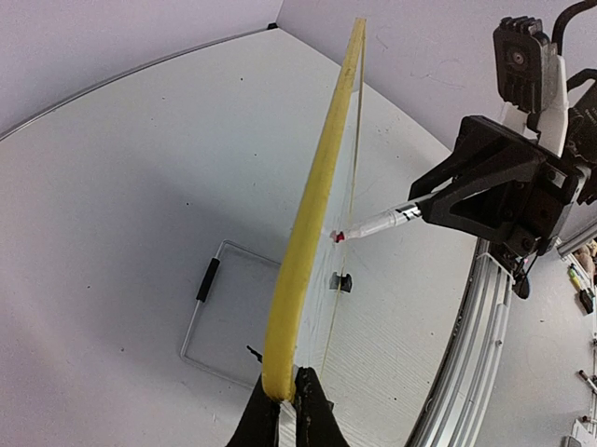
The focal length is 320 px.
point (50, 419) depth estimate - 20.9 centimetres
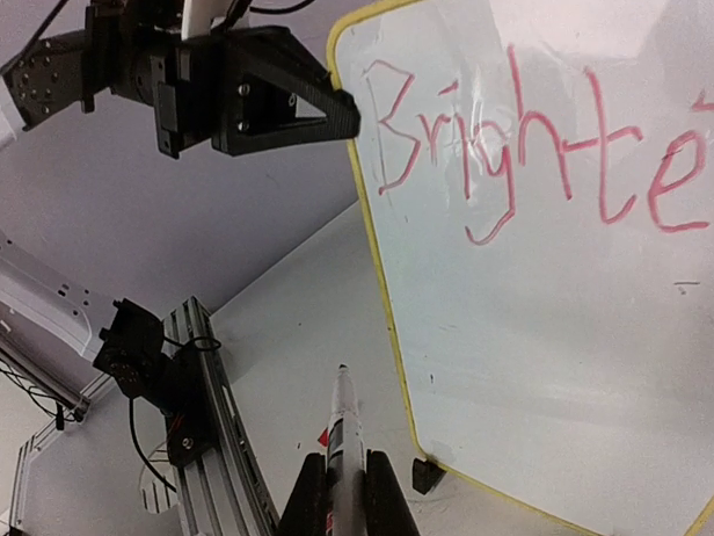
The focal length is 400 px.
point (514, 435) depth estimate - 20.8 centimetres
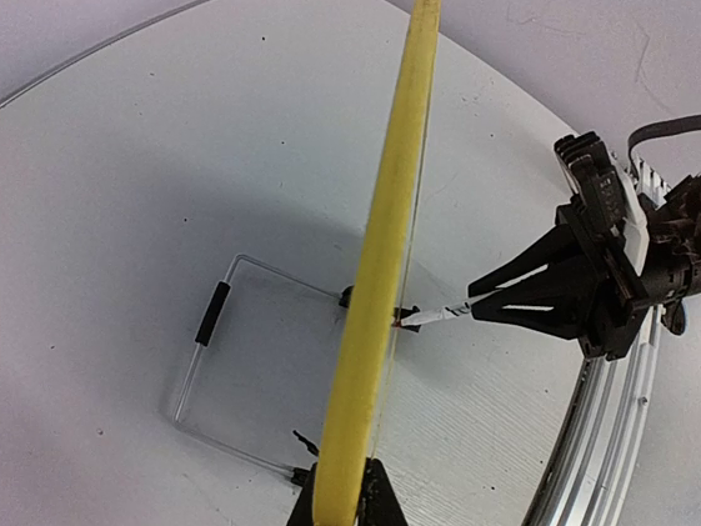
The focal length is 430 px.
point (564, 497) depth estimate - 32.5 centimetres
